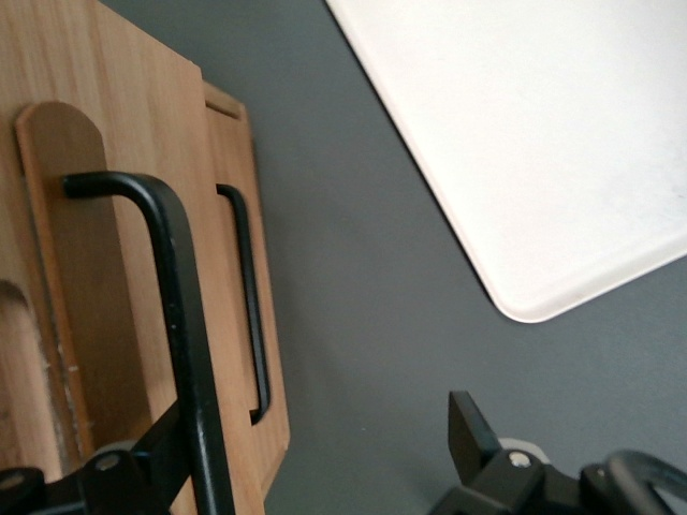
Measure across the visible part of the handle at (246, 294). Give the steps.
Actual span ≈ 15.9 cm
Edge pixels: (230, 186), (264, 414)
Span in the image = √((264 − 230)² + (414 − 186)²) = 231 px
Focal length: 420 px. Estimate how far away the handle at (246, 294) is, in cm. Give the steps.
Depth = focal length × actual span / span in the image = 420 × 15.9 / 231 = 28.9 cm
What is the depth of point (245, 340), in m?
0.278
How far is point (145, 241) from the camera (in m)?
0.178
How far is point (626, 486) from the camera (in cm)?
8.5
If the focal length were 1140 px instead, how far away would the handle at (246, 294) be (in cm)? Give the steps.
Depth = focal length × actual span / span in the image = 1140 × 15.9 / 231 = 78.5 cm
